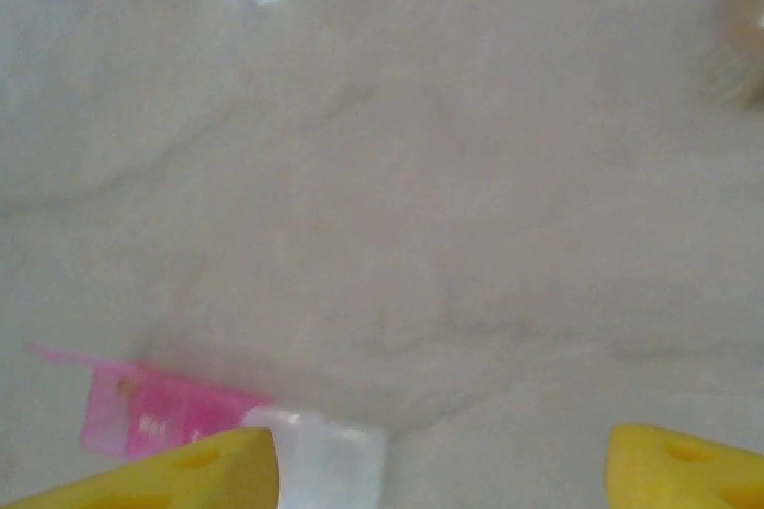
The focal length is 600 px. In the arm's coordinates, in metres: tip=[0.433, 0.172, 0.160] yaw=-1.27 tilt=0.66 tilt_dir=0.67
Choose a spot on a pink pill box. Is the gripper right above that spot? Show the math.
Pink pill box: at (147, 410)
Where the gripper would land: (544, 379)
Gap right in the picture ~ -0.173 m
Gap up in the picture ~ -0.014 m
Picture right, in the arm's axes = (cos(yaw), sin(yaw)) = (cos(-1.27), sin(-1.27)) = (0.296, -0.955)
Picture up, in the arm's axes = (-sin(yaw), cos(yaw)) = (0.955, 0.296)
Move = gap right * picture right + gap up * picture up = -0.173 * (0.296, -0.955) + (-0.014) * (0.955, 0.296) = (-0.065, 0.161) m
Target = tip + move = (0.433, 0.172) + (-0.065, 0.161) = (0.368, 0.333) m
Length of the move = sqrt((-0.065)**2 + 0.161**2) = 0.174 m
Lined up (within 0.02 m)? 0.174 >= 0.02, so no
